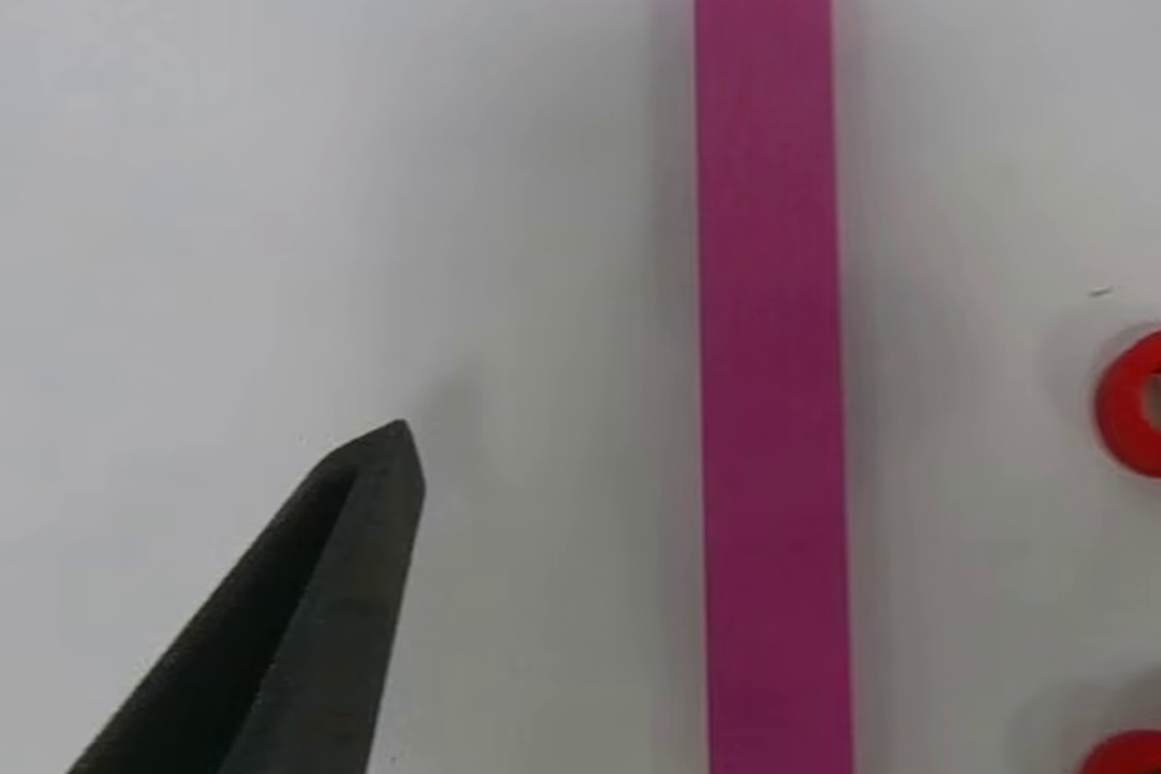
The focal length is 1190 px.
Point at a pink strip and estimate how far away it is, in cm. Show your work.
Pixel: (762, 11)
Opposite edges: (702, 393), (840, 389)
Apparent size = √((840 − 702)² + (393 − 389)²) = 138 px
Physical size ≈ 1.8 cm
Distance from the camera = focal length × physical size ÷ apparent size = 1190 × 1.8 ÷ 138 = 15.5 cm
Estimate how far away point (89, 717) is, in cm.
15.6
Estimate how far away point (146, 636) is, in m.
0.157
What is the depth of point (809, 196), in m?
0.154
